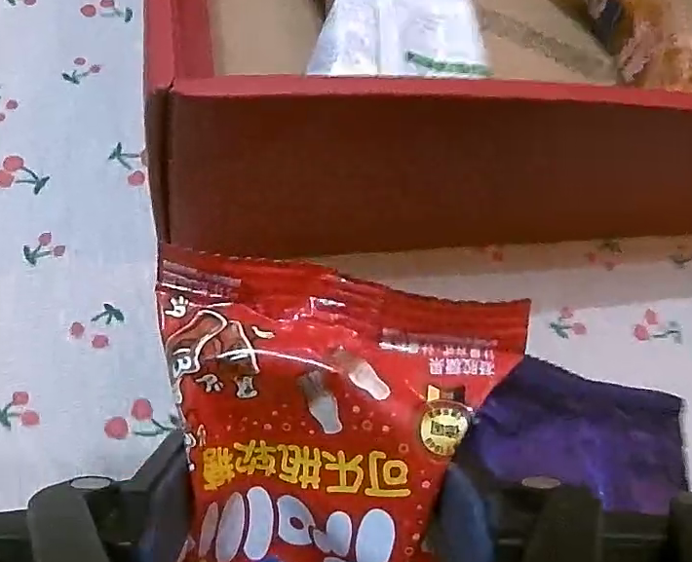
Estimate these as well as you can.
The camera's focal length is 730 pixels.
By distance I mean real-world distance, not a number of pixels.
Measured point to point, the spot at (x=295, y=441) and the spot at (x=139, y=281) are 8.3 centimetres apart.
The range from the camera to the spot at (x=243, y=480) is 13.0 centimetres.
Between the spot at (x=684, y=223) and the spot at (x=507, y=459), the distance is 11.0 centimetres.
